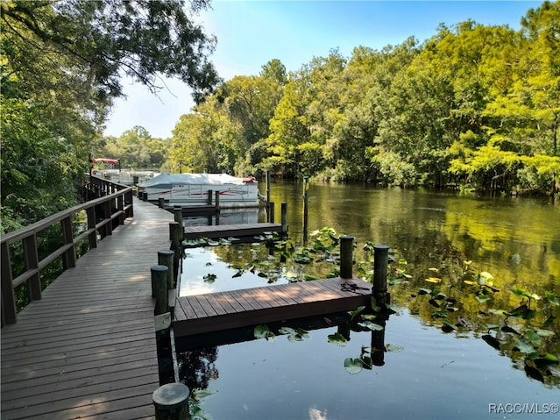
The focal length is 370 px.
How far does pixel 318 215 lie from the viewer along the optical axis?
1676 centimetres

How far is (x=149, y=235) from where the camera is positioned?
8.75 m

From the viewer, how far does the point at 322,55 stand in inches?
1792

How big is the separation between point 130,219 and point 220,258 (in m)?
3.70

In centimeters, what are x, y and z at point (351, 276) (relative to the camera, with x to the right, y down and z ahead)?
(121, 112, 618)

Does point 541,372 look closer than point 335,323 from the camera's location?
Yes

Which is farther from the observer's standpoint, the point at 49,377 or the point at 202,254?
the point at 202,254

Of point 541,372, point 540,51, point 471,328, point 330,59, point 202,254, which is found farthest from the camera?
point 330,59

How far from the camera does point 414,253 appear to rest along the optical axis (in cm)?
978

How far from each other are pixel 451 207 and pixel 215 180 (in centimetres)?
1242

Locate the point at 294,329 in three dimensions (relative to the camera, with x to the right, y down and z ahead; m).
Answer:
(0.21, 1.69, 5.22)

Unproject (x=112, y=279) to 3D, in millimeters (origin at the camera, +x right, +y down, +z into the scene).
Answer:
(-2358, 976, 5179)

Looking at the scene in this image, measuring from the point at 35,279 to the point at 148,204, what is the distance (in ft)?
41.3

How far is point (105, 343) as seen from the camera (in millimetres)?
3316

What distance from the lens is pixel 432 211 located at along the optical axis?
17507 millimetres

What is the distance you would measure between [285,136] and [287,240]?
33463 millimetres

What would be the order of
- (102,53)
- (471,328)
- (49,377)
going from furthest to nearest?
(102,53) → (471,328) → (49,377)

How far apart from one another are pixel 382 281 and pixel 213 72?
7.78 metres

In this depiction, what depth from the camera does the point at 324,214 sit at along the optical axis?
17.0 m

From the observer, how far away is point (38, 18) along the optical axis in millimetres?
7929

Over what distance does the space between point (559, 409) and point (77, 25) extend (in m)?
9.60

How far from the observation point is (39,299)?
426cm

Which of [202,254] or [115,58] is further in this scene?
[202,254]
